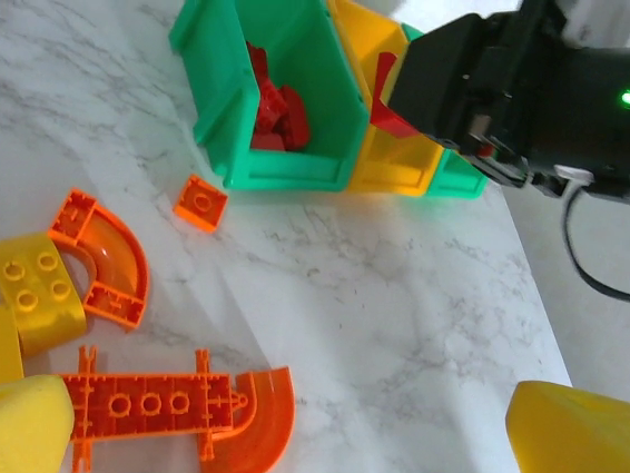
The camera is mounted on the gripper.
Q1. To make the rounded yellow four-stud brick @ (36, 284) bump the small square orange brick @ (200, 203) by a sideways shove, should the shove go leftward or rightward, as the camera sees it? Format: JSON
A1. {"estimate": "rightward"}

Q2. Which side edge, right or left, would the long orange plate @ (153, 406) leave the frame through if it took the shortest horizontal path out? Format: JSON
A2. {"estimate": "left"}

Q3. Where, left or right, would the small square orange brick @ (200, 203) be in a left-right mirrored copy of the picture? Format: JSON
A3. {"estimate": "right"}

